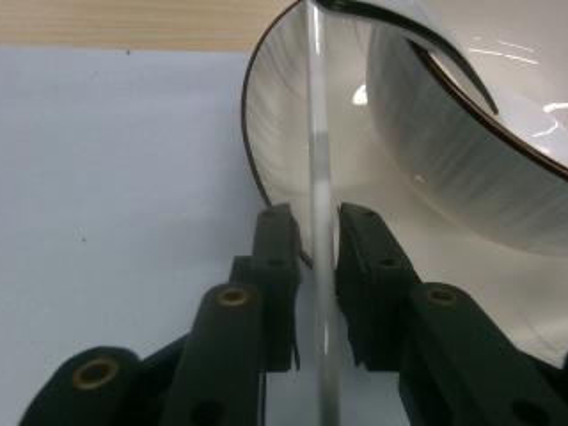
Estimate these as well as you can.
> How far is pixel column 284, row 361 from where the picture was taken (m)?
0.079 metres.
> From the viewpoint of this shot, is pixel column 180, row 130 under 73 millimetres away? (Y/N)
N.
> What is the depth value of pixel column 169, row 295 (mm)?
128 millimetres.
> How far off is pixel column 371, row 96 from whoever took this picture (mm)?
119 millimetres.
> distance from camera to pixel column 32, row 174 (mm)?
140 millimetres.
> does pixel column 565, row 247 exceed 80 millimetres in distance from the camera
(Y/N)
Y.
